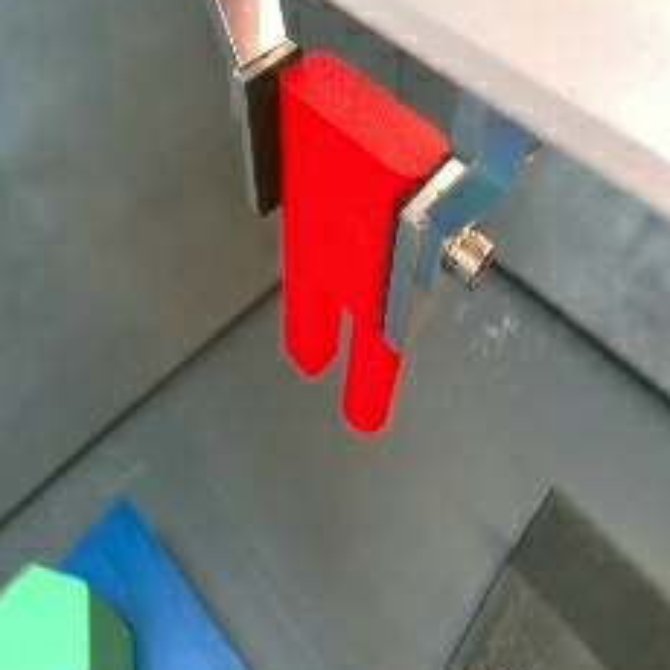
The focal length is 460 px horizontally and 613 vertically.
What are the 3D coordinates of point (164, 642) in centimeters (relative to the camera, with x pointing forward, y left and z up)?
(18.4, 7.1, -9.6)

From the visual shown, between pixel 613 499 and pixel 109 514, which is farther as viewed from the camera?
pixel 613 499

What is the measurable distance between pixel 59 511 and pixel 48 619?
0.445 feet

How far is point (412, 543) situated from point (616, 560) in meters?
0.100

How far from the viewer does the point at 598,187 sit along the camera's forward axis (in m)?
0.330

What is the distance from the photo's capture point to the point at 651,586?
0.221 meters

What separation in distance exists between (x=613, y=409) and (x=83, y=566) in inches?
12.74

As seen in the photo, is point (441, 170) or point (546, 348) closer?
point (441, 170)

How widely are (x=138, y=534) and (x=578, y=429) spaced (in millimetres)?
270

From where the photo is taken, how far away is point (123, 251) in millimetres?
278

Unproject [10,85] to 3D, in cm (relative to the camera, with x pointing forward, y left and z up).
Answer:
(24.3, 18.0, 10.4)

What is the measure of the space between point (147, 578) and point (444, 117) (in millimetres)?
336

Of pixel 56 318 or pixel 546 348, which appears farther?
pixel 546 348

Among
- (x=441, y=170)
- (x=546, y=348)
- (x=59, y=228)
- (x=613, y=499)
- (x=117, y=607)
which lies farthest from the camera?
(x=546, y=348)

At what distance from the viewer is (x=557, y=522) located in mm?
239

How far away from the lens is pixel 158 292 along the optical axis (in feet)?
0.953

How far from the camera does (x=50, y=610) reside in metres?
0.141

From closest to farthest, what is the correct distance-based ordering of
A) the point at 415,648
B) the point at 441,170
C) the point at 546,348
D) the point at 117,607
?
the point at 441,170 → the point at 117,607 → the point at 415,648 → the point at 546,348

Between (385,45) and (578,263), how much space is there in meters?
0.207

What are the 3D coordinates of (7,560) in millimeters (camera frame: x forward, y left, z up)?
(242, 182, -94)

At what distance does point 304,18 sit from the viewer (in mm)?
346

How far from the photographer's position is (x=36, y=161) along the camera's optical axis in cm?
25.0

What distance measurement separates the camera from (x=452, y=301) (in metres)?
0.350
